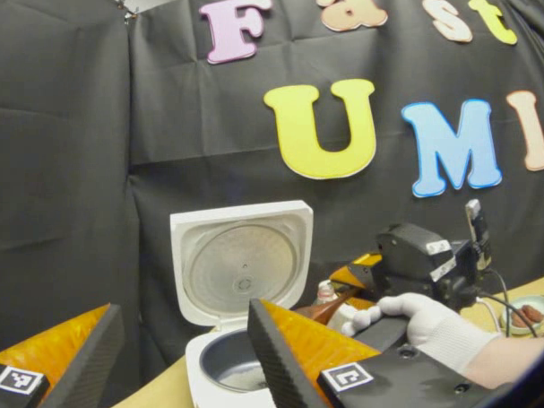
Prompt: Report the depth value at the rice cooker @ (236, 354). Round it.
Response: About 20 in from the camera.

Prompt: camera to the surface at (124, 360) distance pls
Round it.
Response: About 33 in.

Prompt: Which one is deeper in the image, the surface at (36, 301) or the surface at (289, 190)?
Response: The surface at (289, 190) is farther.

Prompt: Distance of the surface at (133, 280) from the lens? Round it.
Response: Its depth is about 37 in.

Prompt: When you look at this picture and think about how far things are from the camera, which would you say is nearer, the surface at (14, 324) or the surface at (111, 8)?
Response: I'd say the surface at (14, 324).

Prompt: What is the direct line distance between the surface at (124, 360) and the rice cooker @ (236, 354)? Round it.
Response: Looks like 26 in.

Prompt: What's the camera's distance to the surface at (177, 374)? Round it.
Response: The camera is 21 in from the surface at (177, 374).

